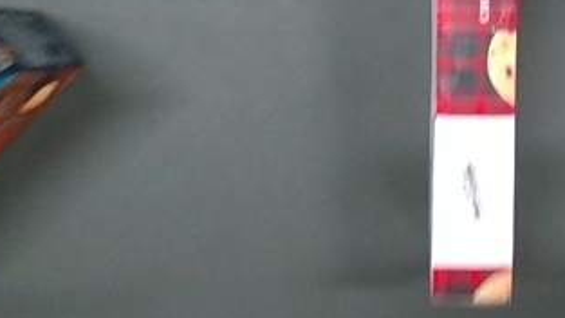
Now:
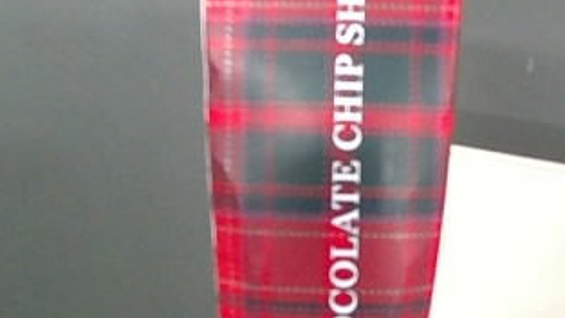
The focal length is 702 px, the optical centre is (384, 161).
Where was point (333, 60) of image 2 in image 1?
moved
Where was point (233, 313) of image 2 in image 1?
moved
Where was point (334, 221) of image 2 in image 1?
moved
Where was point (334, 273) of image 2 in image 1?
moved
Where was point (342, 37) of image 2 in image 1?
moved
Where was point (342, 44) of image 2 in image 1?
moved
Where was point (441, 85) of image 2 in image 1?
moved
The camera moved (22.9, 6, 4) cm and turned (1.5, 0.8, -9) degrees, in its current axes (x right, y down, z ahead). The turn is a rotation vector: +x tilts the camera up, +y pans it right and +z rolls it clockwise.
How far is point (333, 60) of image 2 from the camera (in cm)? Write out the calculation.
Same point in image 1: it moved, so can't triangulate
Estimated depth ~ 9.8 cm
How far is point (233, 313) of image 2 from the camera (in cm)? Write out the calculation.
Same point in image 1: it moved, so can't triangulate
Estimated depth ~ 10.8 cm
